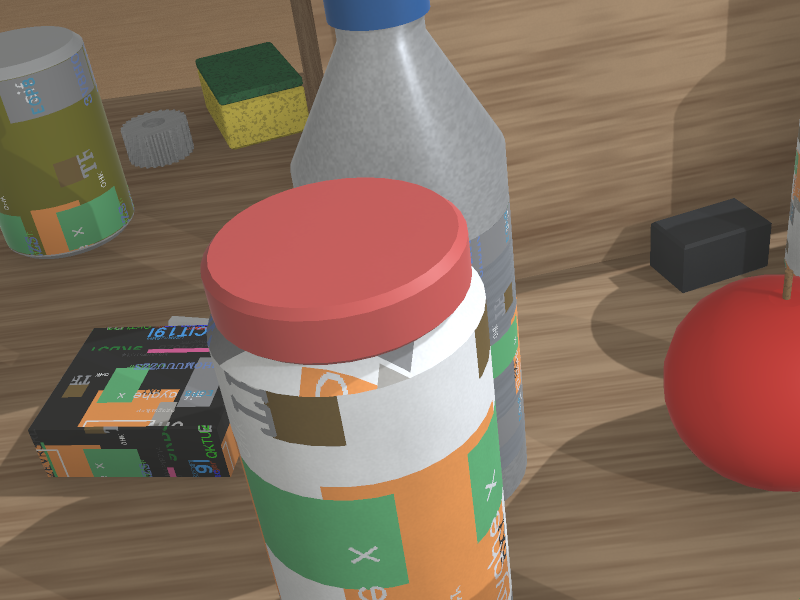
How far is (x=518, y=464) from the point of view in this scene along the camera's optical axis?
35.7 centimetres

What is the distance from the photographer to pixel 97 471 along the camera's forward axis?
391mm

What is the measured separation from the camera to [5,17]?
4528 millimetres

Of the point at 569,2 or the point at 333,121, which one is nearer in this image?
the point at 333,121

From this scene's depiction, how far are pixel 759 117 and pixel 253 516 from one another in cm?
28.8

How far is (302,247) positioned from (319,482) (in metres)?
0.054

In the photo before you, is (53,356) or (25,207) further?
(25,207)

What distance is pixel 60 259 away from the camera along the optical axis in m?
0.549

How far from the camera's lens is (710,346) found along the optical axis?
1.050ft

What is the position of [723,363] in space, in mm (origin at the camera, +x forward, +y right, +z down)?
(314, 103, 20)

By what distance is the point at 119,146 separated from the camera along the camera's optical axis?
2.210 ft

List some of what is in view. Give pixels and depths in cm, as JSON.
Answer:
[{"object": "block", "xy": [709, 244], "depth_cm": 43.8}, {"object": "sponge", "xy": [253, 94], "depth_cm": 62.9}]

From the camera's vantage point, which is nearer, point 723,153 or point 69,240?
point 723,153

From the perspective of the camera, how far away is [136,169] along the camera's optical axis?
638 millimetres

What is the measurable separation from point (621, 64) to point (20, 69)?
29.2cm

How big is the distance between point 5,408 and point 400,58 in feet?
0.875

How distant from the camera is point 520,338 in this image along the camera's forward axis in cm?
43.6

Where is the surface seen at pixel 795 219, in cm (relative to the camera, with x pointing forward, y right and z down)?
(42.8, 17.1, -3.5)
